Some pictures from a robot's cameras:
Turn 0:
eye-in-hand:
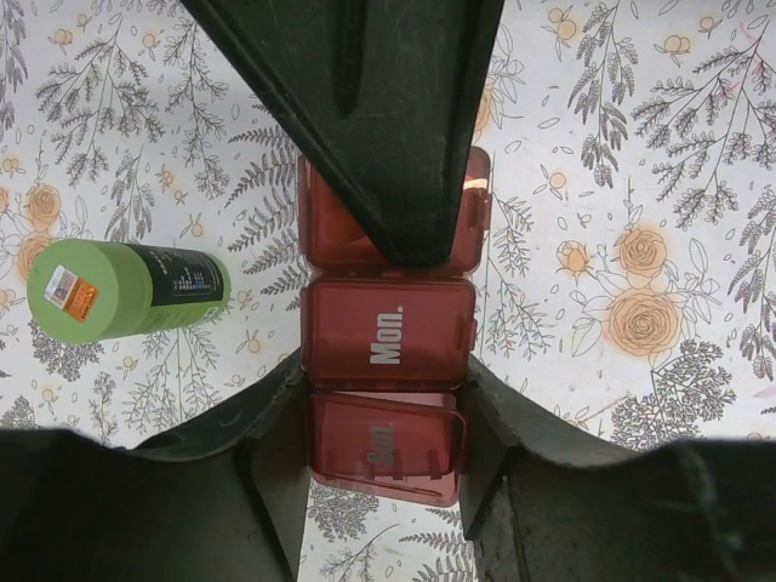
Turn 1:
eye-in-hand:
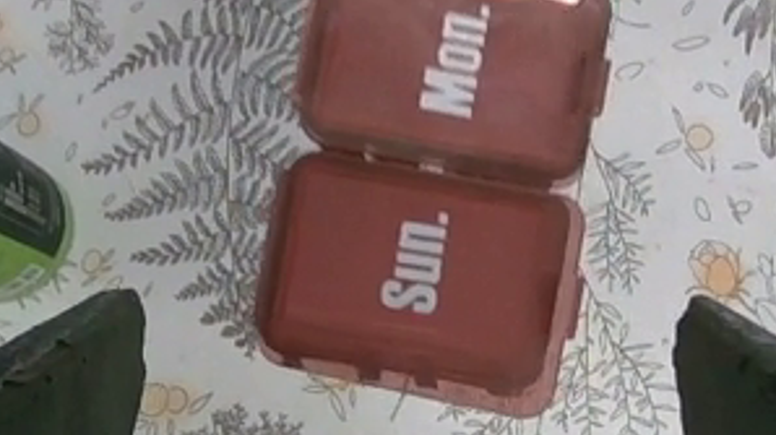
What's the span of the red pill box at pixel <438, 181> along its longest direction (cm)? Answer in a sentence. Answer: In real life, the red pill box at pixel <438, 181> is about 4 centimetres long.
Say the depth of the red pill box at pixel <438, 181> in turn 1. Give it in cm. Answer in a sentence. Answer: The distance between the lens and the red pill box at pixel <438, 181> in turn 1 is 13 centimetres.
